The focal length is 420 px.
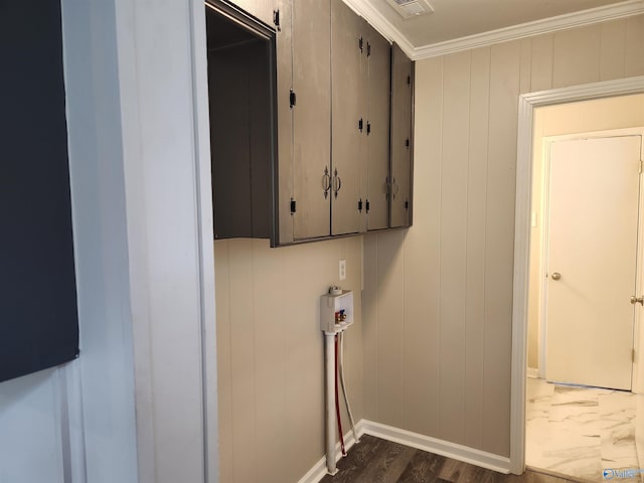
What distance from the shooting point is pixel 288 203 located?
1.47 meters

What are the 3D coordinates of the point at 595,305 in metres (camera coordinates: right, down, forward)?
(2.32, 0.54, 3.56)

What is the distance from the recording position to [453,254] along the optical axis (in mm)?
2561

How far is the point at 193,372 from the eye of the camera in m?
0.58

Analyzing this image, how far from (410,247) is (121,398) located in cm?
235

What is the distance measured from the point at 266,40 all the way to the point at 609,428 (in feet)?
11.1

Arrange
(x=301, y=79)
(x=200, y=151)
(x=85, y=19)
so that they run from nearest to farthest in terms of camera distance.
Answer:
(x=85, y=19), (x=200, y=151), (x=301, y=79)

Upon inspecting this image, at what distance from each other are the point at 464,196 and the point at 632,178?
1.91 metres

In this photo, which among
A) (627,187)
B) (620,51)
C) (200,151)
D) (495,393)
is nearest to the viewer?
(200,151)

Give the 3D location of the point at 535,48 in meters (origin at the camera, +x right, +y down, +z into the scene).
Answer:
(1.16, -1.05, 2.27)

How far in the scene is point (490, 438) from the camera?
98.4 inches

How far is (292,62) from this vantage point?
1.47m

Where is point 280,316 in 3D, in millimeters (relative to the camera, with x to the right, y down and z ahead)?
(-203, 365, 2039)

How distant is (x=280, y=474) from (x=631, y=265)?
10.5 ft

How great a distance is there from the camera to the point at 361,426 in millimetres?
2871

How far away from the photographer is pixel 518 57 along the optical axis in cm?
231

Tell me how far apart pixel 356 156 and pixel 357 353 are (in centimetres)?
144

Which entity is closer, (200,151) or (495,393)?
(200,151)

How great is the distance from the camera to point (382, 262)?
2.79 meters

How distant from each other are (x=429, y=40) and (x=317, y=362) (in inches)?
77.5

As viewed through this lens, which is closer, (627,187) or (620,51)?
(620,51)

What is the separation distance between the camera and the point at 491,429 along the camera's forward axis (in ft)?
8.19

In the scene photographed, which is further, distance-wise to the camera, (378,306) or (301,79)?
(378,306)
